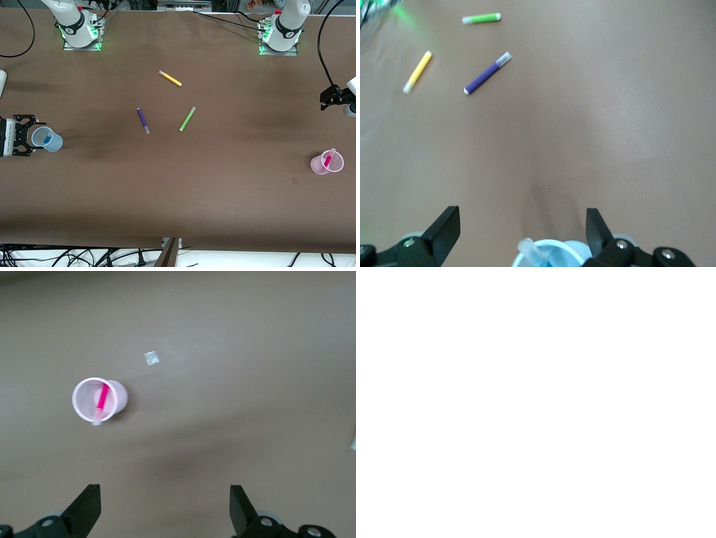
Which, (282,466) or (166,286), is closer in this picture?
(166,286)

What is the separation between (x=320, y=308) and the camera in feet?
1.648

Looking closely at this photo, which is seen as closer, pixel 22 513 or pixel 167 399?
pixel 167 399

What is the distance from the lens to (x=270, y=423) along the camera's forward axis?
530 mm

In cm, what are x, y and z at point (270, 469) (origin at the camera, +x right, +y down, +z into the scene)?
(23.2, 16.2, 54.1)

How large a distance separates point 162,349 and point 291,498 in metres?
0.493

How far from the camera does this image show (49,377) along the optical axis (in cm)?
53.0

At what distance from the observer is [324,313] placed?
0.503m

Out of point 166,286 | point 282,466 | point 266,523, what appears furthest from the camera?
point 282,466

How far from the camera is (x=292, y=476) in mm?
541

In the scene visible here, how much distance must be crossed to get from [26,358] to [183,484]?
19.20 inches

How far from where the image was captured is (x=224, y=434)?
535 millimetres

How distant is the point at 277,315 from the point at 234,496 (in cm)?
49.6

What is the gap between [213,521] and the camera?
1.826ft

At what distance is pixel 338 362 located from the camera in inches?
20.20

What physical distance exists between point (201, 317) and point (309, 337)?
10.15 inches

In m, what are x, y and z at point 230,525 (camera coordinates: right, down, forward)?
(0.134, 0.313, 0.557)

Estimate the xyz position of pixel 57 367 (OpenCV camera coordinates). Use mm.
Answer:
(-290, -88, 528)

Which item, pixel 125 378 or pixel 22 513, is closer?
pixel 125 378

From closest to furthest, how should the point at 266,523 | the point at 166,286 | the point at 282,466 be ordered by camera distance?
1. the point at 266,523
2. the point at 166,286
3. the point at 282,466

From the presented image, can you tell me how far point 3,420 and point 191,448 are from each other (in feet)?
1.542

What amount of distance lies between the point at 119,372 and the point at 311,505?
584 mm

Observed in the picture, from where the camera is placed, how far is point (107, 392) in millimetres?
520
